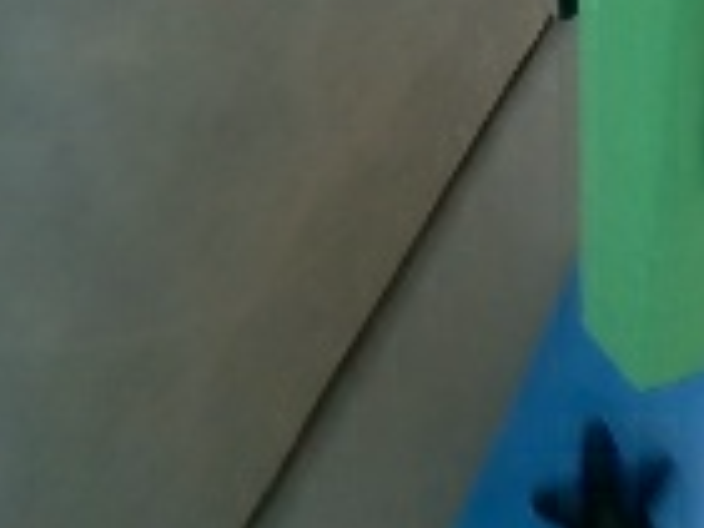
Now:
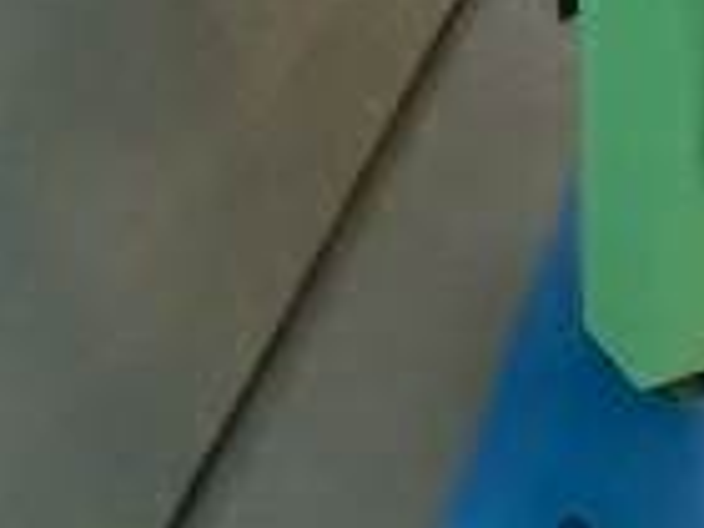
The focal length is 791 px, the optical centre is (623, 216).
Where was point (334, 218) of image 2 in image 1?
[430, 215]
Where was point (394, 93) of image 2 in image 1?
[478, 124]
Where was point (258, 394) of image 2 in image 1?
[371, 339]
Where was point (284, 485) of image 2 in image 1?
[388, 404]
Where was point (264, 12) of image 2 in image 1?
[387, 58]
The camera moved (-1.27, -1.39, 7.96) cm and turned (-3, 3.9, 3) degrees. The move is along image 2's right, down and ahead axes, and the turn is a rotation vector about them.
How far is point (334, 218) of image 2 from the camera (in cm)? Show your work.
Same point in image 1: (430, 215)
Lens distortion: small
With the camera's turn undone = (430, 215) rotated by (3, -3.9, -3) degrees = (371, 185)
Shift in x = 371 - 334 = 37 px
Pixels from centre = 371 - 623 = -252 px
Depth = (focal length · move right - pixels from centre · move ahead) / shift = (791 · (-1.27) - (-252) · 7.96) / 37 = (-1004.57 - (-2005.92)) / 37 = 1001.35 / 37 = 27.1 cm
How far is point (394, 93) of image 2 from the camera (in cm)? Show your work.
Same point in image 1: (478, 124)
Lens distortion: small, but non-square pixels can throw off triangulation
Estimated depth ≈ 29.1 cm
